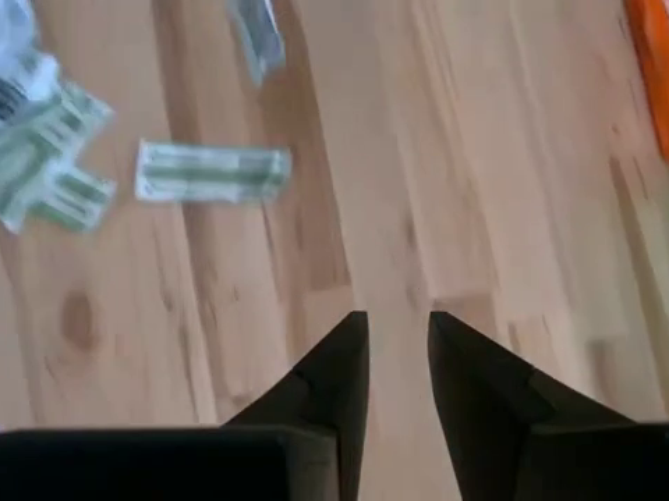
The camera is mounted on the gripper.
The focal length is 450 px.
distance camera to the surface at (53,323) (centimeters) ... 25.3
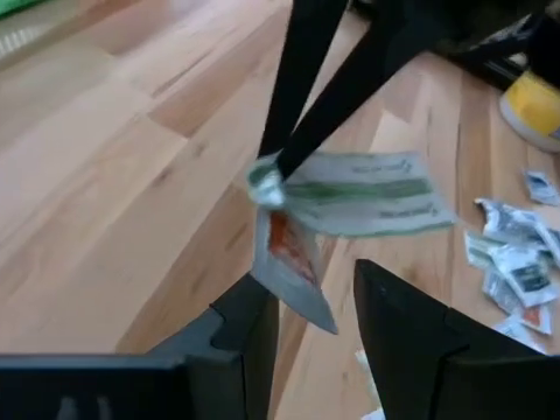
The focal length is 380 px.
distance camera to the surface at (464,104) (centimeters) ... 46.4
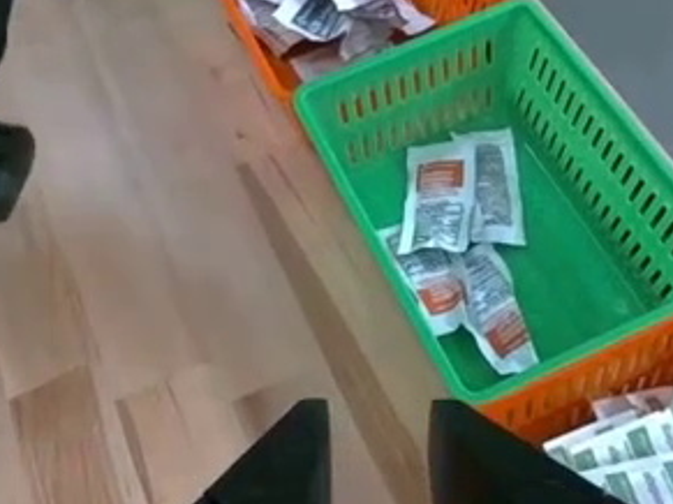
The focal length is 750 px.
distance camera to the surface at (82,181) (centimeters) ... 37.4
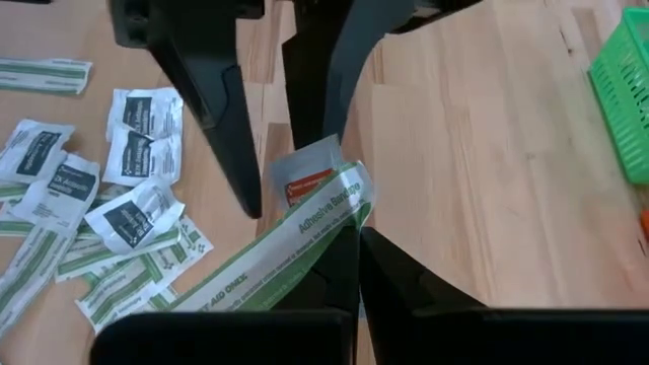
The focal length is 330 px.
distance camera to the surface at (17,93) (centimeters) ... 26.7
